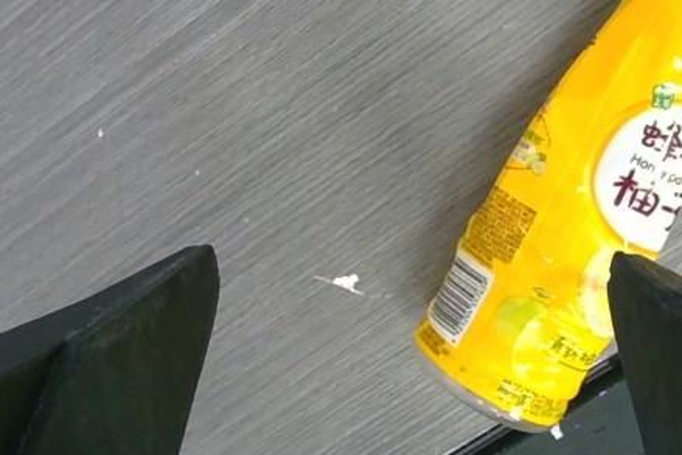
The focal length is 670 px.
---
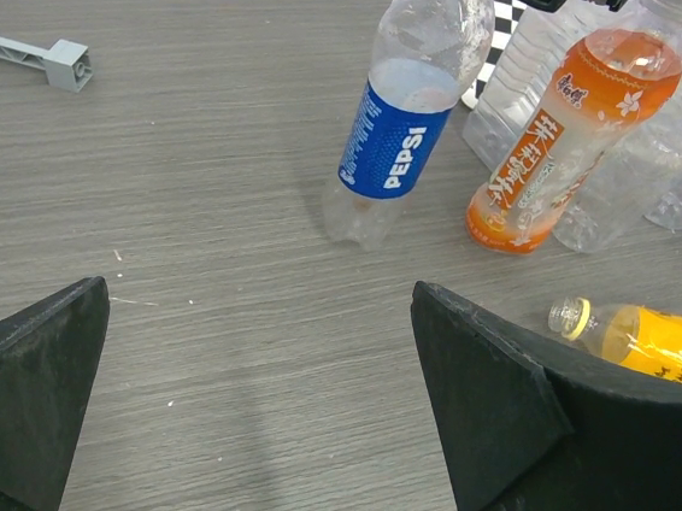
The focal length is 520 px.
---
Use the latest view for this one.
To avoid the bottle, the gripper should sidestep left.
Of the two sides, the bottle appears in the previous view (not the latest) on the right.
